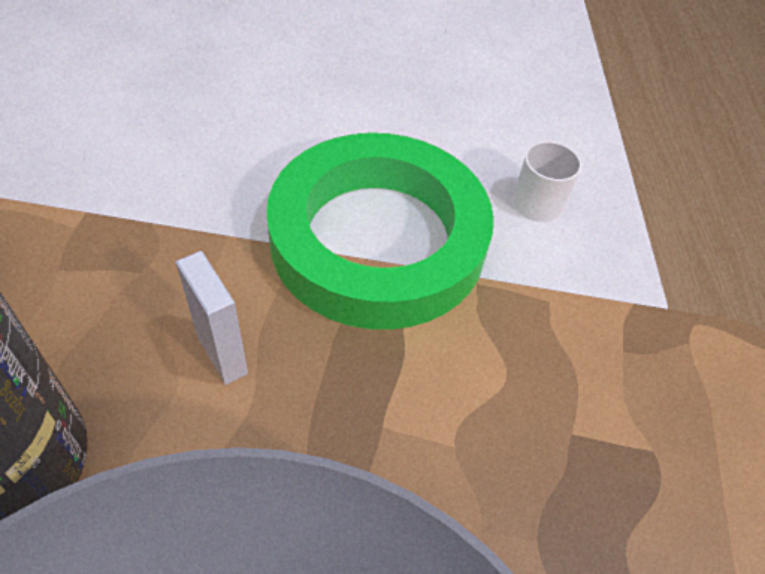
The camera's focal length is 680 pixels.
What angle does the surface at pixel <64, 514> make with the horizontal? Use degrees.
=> 63 degrees.
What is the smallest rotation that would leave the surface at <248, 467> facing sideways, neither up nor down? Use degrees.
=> 26 degrees.
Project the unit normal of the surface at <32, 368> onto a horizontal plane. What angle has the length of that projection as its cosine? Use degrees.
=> 0 degrees.
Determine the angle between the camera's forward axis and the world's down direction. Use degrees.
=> 37 degrees.
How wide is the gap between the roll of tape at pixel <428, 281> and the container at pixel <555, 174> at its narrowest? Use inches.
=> 1.0 inches.
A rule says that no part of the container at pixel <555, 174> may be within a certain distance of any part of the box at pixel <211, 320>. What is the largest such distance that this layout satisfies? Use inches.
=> 6.9 inches.
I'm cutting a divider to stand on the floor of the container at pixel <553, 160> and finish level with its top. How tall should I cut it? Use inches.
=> 1.2 inches.
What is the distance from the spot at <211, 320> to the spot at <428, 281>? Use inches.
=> 4.1 inches.
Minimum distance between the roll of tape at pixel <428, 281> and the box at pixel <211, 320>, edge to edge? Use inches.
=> 1.5 inches.
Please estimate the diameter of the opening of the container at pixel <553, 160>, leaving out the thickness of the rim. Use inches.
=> 1.1 inches.
